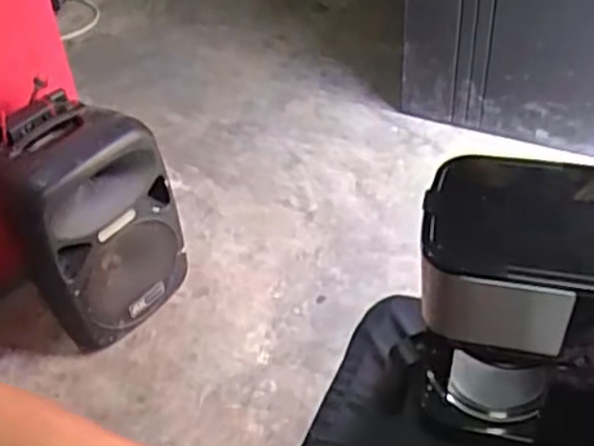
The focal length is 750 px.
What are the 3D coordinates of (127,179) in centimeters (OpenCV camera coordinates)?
(-32.3, -8.3, 143.3)

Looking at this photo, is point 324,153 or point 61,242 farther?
point 324,153

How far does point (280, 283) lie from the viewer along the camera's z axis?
1691 millimetres

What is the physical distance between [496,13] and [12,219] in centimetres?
118.8

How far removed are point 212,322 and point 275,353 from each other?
167mm

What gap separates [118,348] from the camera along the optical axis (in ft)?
5.229

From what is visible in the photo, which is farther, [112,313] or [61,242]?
[112,313]

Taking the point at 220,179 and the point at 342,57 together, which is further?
the point at 342,57

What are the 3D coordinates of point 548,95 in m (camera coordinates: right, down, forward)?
(0.619, -0.315, 1.856)

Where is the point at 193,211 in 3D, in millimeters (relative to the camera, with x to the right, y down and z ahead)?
(-252, -28, 1822)

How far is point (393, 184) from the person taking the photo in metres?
1.902

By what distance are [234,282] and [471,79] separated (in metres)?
0.776

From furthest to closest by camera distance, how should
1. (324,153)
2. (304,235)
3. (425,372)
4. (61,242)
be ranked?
1. (324,153)
2. (304,235)
3. (61,242)
4. (425,372)

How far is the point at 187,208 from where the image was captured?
1.844 meters

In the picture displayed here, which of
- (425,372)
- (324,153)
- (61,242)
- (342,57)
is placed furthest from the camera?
(342,57)

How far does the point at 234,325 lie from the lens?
5.338ft

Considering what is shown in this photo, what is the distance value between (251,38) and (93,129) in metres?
0.930

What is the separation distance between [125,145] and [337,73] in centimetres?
93.2

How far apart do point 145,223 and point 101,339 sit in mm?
255

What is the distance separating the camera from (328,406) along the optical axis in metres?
0.749

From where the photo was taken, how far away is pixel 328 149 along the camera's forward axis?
1.969 metres

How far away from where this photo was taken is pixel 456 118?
6.487ft

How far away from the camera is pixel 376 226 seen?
1816 mm
